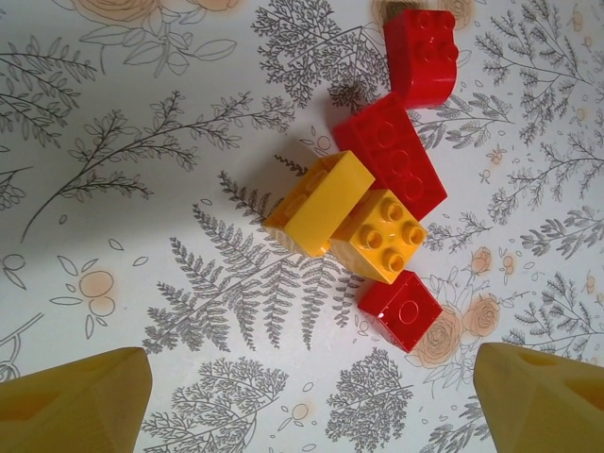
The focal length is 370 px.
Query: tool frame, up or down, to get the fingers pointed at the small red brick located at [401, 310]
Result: For pointing at the small red brick located at [401, 310], the required vertical shift in the gripper frame is down.
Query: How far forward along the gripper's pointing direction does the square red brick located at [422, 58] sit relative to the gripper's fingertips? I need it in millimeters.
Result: That'd be 142 mm.
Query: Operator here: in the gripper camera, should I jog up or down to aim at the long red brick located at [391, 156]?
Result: The answer is up.
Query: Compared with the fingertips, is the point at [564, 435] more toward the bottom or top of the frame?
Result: The point at [564, 435] is closer to the bottom edge than the fingertips.
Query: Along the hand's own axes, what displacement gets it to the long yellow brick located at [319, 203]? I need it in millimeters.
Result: Move 4 mm right, 12 mm up and 78 mm forward.
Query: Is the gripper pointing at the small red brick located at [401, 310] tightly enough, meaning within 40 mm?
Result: no
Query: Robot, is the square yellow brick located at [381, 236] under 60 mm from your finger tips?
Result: no
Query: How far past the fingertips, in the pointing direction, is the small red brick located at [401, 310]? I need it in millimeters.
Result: 85 mm along the approach axis.
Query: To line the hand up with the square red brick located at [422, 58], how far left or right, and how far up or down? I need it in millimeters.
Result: Approximately 59 mm right and 68 mm up.
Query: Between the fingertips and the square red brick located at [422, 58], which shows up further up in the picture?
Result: In the picture, the square red brick located at [422, 58] appears further up.
